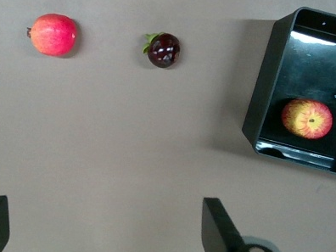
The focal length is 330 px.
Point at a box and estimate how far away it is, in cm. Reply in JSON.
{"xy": [265, 95], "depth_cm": 53.6}
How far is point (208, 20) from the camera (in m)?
0.607
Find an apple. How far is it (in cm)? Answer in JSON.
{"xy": [306, 119], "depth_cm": 55.5}
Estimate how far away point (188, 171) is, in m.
0.643
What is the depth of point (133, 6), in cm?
61.0
